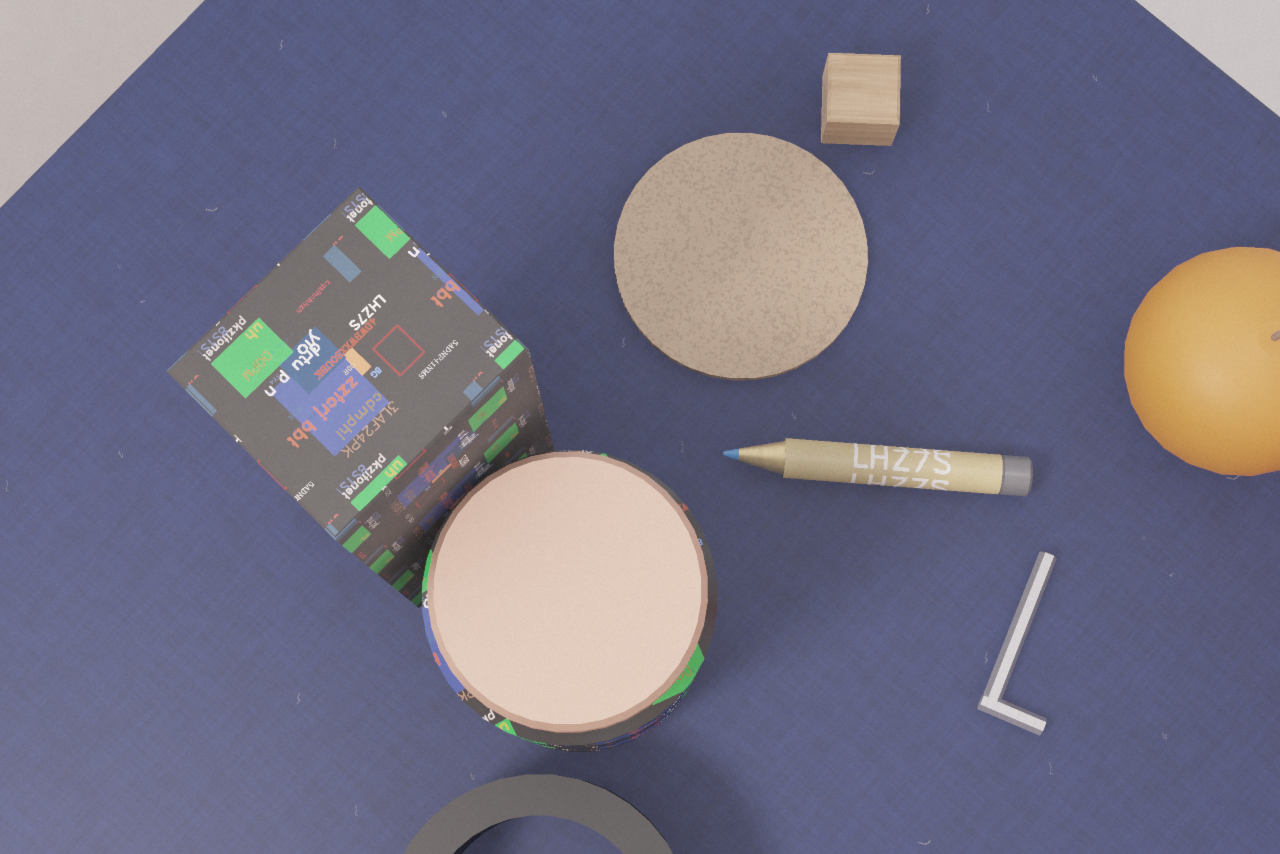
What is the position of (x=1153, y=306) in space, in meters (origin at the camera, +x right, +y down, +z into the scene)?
(0.177, -0.041, 0.677)

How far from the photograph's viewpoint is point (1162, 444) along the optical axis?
2.262 feet

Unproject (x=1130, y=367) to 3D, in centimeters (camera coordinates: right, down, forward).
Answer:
(17.1, -2.1, 68.4)

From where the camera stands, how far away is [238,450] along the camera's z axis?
0.720 m

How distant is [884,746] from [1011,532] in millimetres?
91

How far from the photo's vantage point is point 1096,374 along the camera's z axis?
2.378ft

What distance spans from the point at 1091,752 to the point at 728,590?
0.141 m

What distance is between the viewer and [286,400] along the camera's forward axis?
52.1 centimetres

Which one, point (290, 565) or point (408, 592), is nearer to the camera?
point (408, 592)

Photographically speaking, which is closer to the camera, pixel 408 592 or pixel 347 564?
pixel 408 592

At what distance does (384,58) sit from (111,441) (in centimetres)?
17.7

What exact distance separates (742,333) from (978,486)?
0.336 feet

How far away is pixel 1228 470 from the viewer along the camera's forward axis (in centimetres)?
67.8

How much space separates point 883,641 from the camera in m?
0.707

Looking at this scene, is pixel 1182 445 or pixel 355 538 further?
pixel 1182 445

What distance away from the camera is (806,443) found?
0.708 m

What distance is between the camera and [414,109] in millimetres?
743
